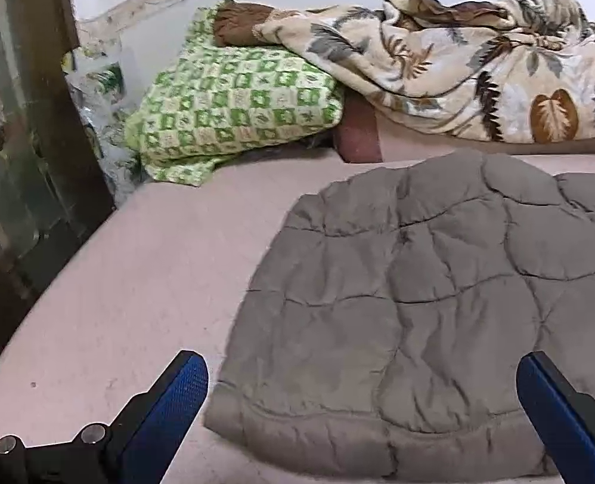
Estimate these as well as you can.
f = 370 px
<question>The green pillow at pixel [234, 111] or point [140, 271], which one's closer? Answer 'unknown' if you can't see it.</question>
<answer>Point [140, 271] is closer to the camera.</answer>
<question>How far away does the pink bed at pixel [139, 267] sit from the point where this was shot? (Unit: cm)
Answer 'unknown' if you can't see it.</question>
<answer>It's about 57.7 cm away.</answer>
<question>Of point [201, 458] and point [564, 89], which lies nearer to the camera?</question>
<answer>That would be point [201, 458].</answer>
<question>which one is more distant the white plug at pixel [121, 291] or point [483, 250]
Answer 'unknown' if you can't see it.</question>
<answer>unknown</answer>
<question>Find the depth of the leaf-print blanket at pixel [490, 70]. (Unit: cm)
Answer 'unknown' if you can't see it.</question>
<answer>About 61.5 cm from the camera.</answer>
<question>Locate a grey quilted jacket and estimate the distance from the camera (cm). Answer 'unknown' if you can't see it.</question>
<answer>[490, 320], 20.6 cm</answer>
